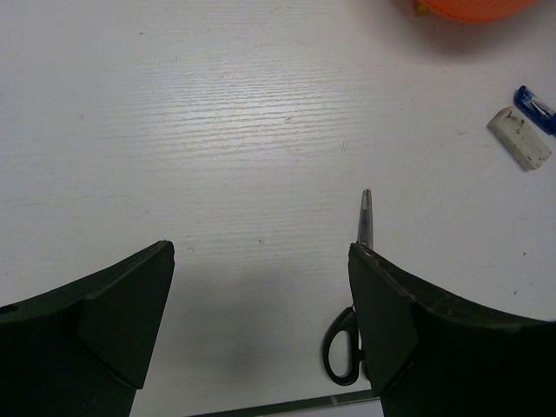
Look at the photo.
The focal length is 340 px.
- camera range to the scissors seen at (x=366, y=217): 27 cm
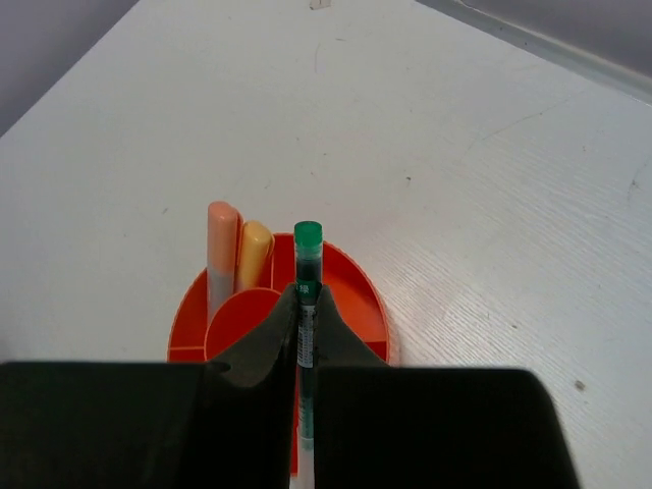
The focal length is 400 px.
- camera range to the green-capped pen seen at (x=307, y=245): 13 cm
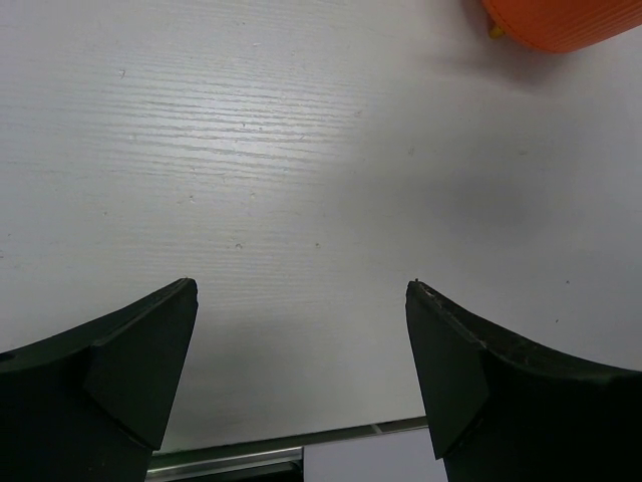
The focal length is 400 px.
- camera range to the tub seen at (x=562, y=25): 26 cm
